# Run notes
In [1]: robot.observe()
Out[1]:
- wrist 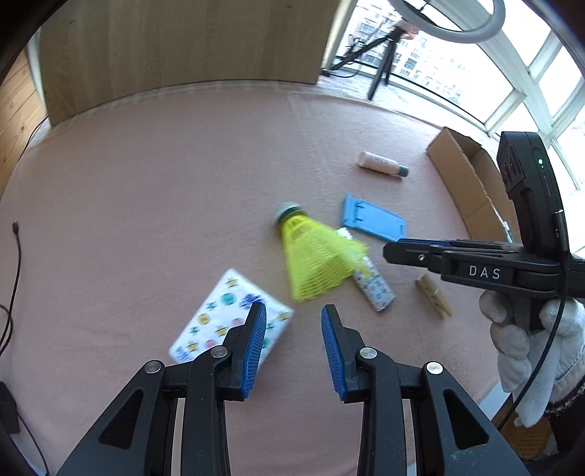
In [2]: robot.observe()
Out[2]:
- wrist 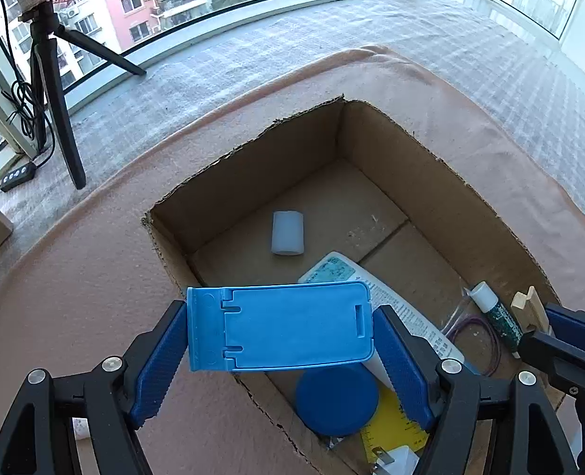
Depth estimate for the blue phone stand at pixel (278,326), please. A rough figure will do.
11 cm from the camera.

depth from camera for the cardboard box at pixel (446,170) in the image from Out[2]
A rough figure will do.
Looks like 17 cm.

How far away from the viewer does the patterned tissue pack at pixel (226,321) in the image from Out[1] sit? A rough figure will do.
Depth: 13 cm.

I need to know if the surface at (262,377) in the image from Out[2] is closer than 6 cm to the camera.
no

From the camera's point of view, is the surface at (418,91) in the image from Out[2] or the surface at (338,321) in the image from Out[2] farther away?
The surface at (418,91) in the image from Out[2] is the more distant one.

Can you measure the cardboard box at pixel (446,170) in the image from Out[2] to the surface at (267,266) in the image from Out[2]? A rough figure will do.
approx 14 cm

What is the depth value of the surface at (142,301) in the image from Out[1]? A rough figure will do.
About 15 cm from the camera.

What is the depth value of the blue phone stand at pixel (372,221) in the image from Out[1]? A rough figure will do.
The camera is 22 cm from the blue phone stand at pixel (372,221) in the image from Out[1].

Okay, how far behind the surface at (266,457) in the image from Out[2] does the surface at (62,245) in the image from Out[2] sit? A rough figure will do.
I'd say 6 cm.

